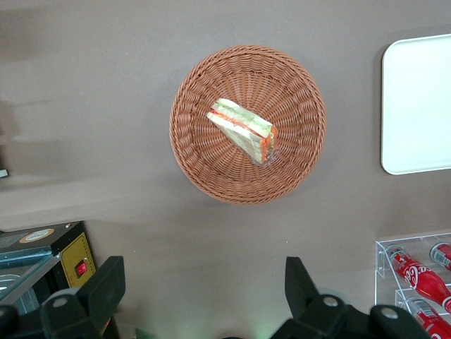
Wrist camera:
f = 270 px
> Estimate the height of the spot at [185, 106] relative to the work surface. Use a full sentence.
Measured up from the work surface, the spot at [185, 106] is at 0.038 m.
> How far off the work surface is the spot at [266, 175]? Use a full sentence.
Measured up from the work surface, the spot at [266, 175] is at 0.017 m.
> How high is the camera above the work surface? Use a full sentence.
The camera is 0.571 m above the work surface.
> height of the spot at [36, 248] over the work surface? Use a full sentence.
The spot at [36, 248] is 0.123 m above the work surface.
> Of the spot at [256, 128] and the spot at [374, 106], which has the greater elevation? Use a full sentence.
The one that's higher is the spot at [256, 128].
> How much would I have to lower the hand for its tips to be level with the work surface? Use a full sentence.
The fingertips are 0.423 m off the work surface.
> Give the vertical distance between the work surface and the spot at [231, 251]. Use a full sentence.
Measured up from the work surface, the spot at [231, 251] is at 0.000 m.
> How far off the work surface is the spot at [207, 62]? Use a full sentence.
Measured up from the work surface, the spot at [207, 62] is at 0.055 m.
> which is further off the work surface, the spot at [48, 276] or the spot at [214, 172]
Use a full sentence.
Of the spot at [48, 276] and the spot at [214, 172], the spot at [48, 276] is higher.
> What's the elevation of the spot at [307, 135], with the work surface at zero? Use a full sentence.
Measured up from the work surface, the spot at [307, 135] is at 0.030 m.
